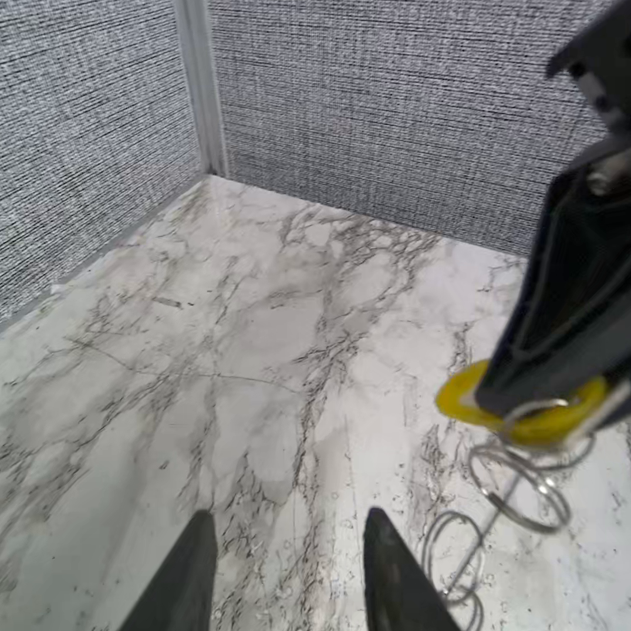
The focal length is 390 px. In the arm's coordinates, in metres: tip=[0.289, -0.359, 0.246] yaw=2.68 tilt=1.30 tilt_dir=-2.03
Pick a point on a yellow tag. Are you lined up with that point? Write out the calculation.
Yellow tag: pixel (544, 429)
Where the gripper would land, going straight down: below the picture
Offset right in the picture ≈ 0.054 m
Offset up in the picture ≈ 0.008 m
Picture right, in the arm's axes = (cos(yaw), sin(yaw)) = (cos(2.68), sin(2.68)) = (-0.895, 0.445)
Picture up, in the arm's axes = (-sin(yaw), cos(yaw)) = (-0.445, -0.895)
Move = offset right * picture right + offset up * picture up = 0.054 * (-0.895, 0.445) + 0.008 * (-0.445, -0.895) = (-0.052, 0.017) m
New position = tip + move = (0.289, -0.359) + (-0.052, 0.017) = (0.237, -0.342) m
Distance to move = sqrt((-0.052)^2 + 0.017^2) = 0.055 m
Lined up (within 0.02 m)? 0.055 >= 0.02, so no
